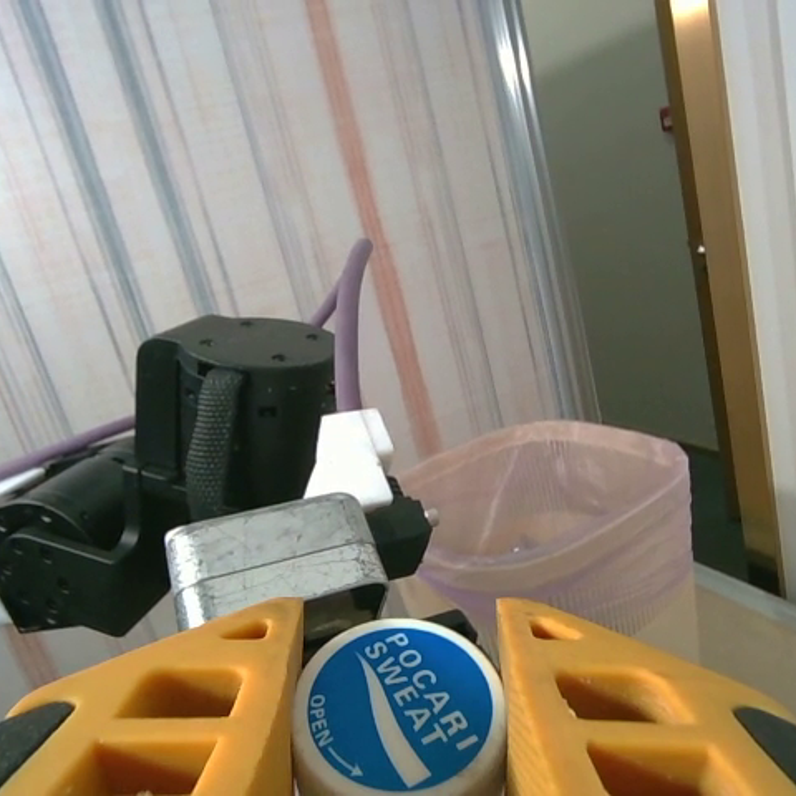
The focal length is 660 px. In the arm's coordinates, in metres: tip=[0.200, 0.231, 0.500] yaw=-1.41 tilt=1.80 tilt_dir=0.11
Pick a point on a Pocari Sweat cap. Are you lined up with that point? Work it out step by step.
Pocari Sweat cap: pixel (397, 717)
Going straight down, the gripper lands at: (403, 629)
Error right in the image ≈ -0.001 m
Error up in the image ≈ -0.014 m
Image right, in the arm's axes = (cos(yaw), sin(yaw)) = (cos(-1.41), sin(-1.41)) = (0.160, -0.987)
Image up, in the arm's axes = (-sin(yaw), cos(yaw)) = (0.987, 0.160)
Move = error right × image right + error up × image up = -0.001 × (0.160, -0.987) + (-0.014) × (0.987, 0.160) = (-0.014, -0.001) m
New position = tip + move = (0.200, 0.231) + (-0.014, -0.001) = (0.186, 0.230) m
Length of the move = √((-0.014)² + (-0.001)²) = 0.014 m
Lined up (within 0.02 m)? 0.014 < 0.02, so yes
